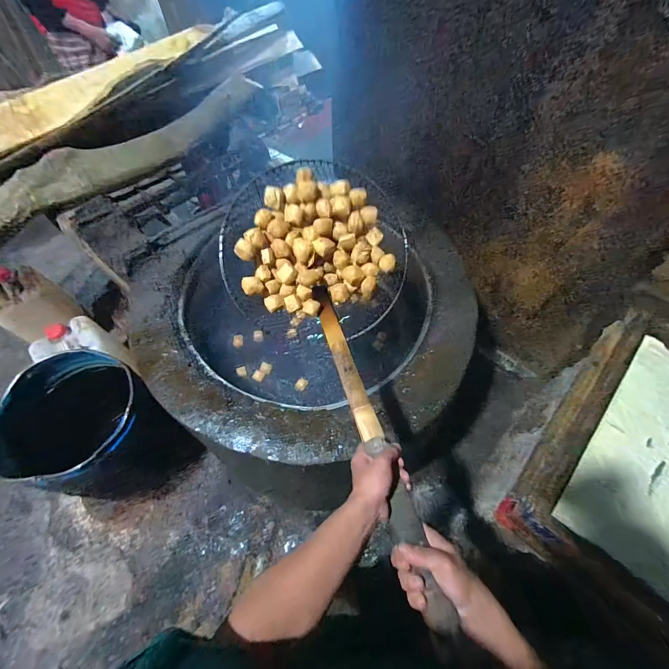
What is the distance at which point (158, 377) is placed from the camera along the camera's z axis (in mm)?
853

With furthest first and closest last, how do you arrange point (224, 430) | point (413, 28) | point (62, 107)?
point (413, 28), point (62, 107), point (224, 430)

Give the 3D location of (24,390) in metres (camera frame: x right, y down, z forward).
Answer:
(-0.892, 0.160, 0.904)

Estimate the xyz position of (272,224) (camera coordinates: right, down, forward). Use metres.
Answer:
(-0.126, -0.224, 0.641)

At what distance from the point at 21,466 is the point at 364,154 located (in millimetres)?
1685

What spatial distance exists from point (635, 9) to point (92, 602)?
7.826ft

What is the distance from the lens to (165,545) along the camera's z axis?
47.60 inches

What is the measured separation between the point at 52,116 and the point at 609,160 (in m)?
1.591

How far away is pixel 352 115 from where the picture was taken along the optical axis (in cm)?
139.9

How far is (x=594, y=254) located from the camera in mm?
1065

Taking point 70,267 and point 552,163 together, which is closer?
point 552,163

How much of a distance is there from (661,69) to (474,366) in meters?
1.014

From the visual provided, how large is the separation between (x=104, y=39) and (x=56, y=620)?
270.8cm

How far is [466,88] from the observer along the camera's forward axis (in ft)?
3.493

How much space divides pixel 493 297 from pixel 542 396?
0.497 m

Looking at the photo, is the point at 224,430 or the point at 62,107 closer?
the point at 224,430

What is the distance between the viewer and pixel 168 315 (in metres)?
0.958

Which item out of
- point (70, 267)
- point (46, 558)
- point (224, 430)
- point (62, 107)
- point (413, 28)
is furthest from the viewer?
point (70, 267)

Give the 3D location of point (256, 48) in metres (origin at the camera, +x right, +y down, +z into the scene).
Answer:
(-0.294, -1.075, 1.181)

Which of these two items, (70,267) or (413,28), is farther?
(70,267)

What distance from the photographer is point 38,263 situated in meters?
1.721

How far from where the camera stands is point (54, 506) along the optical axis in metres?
1.258

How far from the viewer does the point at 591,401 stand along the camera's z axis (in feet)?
2.172
